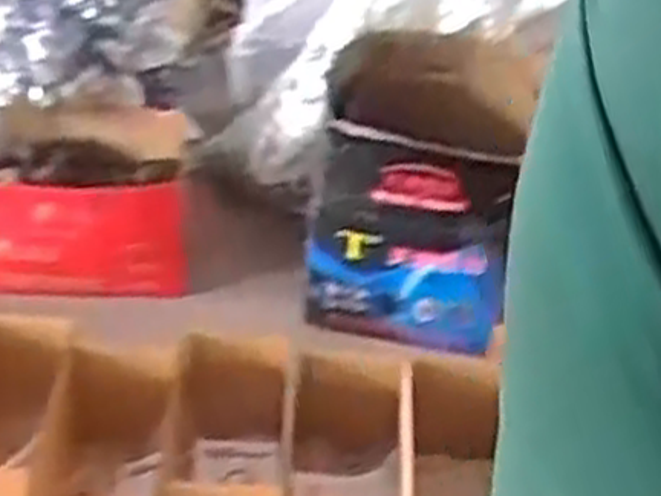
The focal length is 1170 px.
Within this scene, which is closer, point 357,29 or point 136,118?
point 357,29

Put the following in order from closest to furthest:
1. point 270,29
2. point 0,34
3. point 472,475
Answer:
point 472,475
point 0,34
point 270,29

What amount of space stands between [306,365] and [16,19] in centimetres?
93.0

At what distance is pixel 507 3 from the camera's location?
2.33 metres

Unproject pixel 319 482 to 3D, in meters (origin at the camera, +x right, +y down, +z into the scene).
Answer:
(-0.019, 0.391, 1.928)

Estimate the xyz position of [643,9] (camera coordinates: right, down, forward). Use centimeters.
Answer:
(6.1, -4.6, 23.3)

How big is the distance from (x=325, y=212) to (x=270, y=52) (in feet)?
2.04

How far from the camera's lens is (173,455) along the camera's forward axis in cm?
186.4

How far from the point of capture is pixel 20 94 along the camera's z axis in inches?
95.18

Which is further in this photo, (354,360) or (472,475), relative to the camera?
(354,360)

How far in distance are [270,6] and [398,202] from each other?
30.02 inches

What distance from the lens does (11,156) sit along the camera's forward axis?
7.917ft

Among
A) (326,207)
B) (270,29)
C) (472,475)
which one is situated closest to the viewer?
(472,475)

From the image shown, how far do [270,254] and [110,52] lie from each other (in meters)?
0.65

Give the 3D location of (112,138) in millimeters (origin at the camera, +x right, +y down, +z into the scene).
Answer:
(-444, -223, 2371)

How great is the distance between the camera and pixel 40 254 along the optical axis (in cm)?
221.6

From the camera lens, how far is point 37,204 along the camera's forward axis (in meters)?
2.15

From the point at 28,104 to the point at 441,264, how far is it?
37.00 inches

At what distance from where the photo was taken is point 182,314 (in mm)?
2216

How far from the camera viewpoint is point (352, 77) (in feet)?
6.84

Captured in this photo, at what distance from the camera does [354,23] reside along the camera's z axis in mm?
2159

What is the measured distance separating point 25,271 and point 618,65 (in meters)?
2.11

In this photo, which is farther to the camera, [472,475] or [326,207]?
[326,207]
